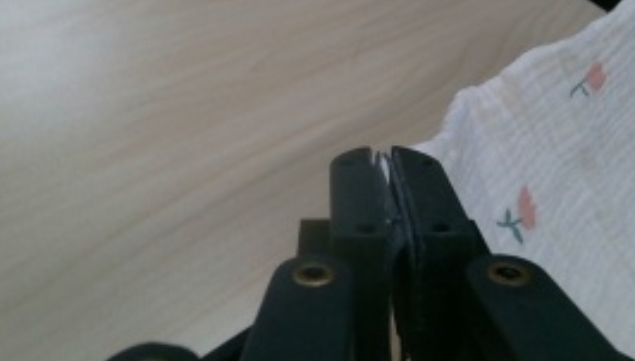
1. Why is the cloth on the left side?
The cloth is actually on the right side of the photo.
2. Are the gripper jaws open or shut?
Shut, or nearly so
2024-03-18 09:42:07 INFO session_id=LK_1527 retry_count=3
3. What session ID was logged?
The logged session ID is LK_1527.
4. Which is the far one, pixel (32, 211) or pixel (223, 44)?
pixel (223, 44)
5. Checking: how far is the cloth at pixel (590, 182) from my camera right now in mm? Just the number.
249
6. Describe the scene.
A black gripper with two jaws close together points over a pale wood-grain surface. On the right lies a white, crinkled cloth printed with small pink flowers with green stems. A small dark object is just visible in the top right corner.
